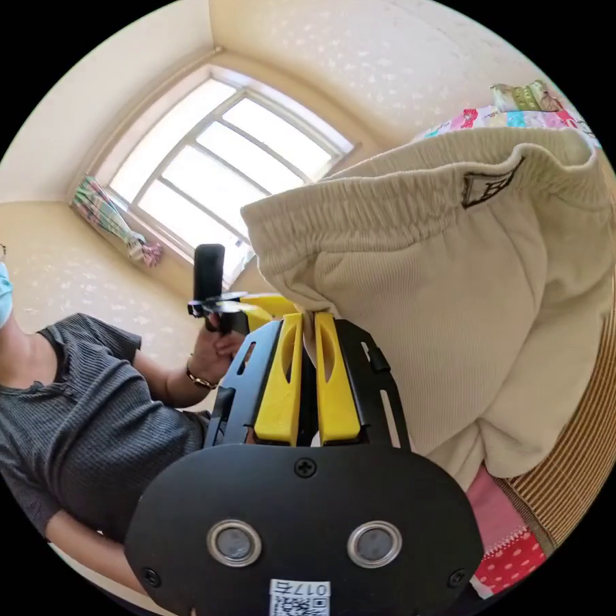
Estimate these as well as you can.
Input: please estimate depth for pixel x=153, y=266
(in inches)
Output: 51.6 inches.
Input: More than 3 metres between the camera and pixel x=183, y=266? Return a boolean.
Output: False
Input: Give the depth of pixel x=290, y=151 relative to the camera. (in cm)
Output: 154.7 centimetres.
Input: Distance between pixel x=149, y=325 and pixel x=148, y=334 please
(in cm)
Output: 8.3 centimetres.
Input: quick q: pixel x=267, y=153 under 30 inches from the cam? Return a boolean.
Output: False
